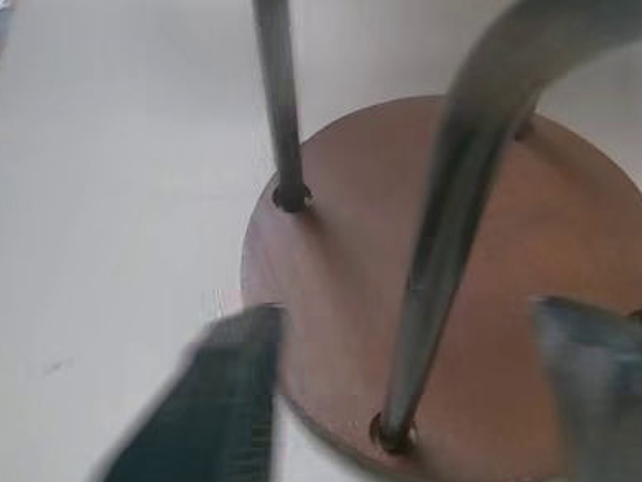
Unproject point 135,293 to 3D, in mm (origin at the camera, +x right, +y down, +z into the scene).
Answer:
(-46, 13, 162)

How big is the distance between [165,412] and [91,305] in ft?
0.314

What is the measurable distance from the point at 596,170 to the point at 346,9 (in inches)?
3.70

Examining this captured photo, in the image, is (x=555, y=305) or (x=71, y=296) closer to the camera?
(x=555, y=305)

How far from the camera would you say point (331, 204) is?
166mm

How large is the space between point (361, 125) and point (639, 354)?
0.379 ft

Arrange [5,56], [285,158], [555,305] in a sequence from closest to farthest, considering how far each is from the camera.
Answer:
[555,305] → [285,158] → [5,56]

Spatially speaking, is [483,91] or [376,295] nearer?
[483,91]

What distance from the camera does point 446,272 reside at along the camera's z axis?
0.250 ft

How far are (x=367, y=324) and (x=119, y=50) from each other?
11.9cm

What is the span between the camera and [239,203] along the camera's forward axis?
17.4 cm

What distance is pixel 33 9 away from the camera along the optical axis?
0.214m

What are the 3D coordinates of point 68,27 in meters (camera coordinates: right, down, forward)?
(-0.079, -0.067, 0.209)

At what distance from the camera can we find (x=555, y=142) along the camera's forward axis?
0.176 metres

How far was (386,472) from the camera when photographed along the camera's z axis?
0.133 m

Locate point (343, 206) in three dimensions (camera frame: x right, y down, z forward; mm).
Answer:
(6, -9, 166)

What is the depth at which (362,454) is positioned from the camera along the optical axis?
0.433 ft

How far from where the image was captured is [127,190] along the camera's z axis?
0.177m

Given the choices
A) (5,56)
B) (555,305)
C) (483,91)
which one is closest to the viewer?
(483,91)

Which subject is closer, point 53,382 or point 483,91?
point 483,91

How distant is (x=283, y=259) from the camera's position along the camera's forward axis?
0.522 feet

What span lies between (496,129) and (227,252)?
113mm

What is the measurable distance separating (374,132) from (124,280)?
0.250 feet
